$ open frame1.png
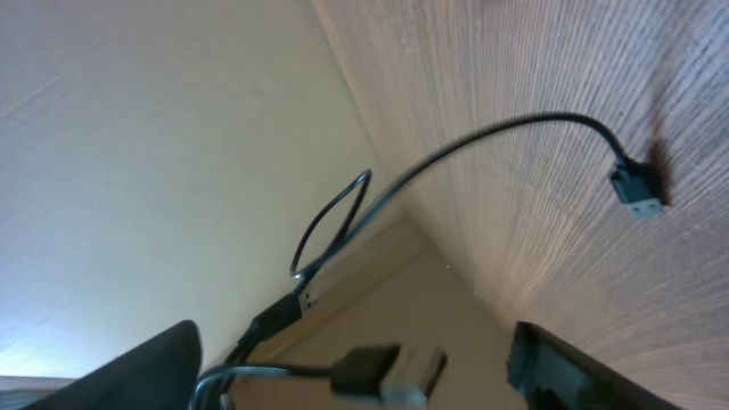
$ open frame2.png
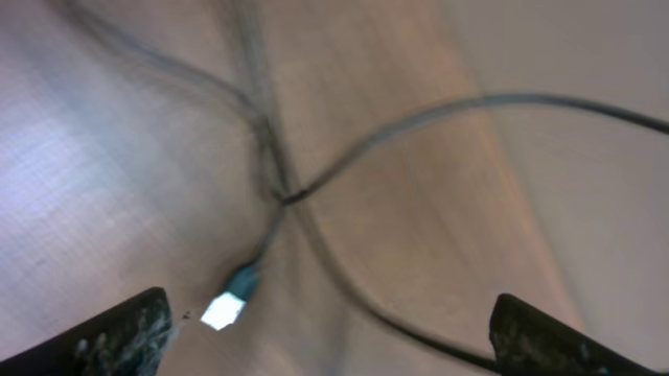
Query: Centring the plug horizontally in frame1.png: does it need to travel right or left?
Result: left
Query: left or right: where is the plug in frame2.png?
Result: left
